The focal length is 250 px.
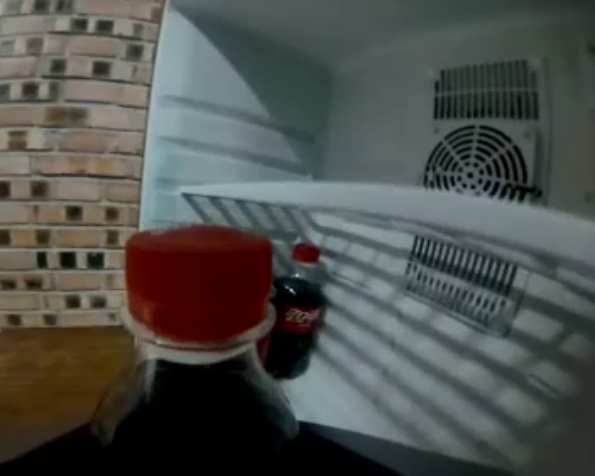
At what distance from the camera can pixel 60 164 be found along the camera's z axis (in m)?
0.429

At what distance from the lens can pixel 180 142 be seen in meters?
0.227

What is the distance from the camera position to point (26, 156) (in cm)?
37.0

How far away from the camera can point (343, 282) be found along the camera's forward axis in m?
0.286

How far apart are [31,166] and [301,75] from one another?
0.611 meters

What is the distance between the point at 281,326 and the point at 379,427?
0.488 ft

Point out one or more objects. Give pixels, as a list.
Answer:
- dark cola bottle [196,434]

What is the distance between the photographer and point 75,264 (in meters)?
0.479

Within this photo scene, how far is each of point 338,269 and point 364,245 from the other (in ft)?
0.127

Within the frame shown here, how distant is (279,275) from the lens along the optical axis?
0.997ft

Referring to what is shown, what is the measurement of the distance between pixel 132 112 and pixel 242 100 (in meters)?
0.463

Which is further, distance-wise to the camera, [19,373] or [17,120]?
[17,120]

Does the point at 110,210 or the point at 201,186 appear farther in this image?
the point at 110,210

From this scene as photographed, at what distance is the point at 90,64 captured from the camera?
0.437m

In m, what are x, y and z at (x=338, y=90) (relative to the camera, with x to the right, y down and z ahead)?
(0.057, -0.174, 0.306)

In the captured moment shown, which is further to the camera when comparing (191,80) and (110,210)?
(110,210)

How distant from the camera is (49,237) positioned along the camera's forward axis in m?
0.429

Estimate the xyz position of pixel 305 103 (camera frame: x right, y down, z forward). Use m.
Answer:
(0.016, -0.159, 0.307)
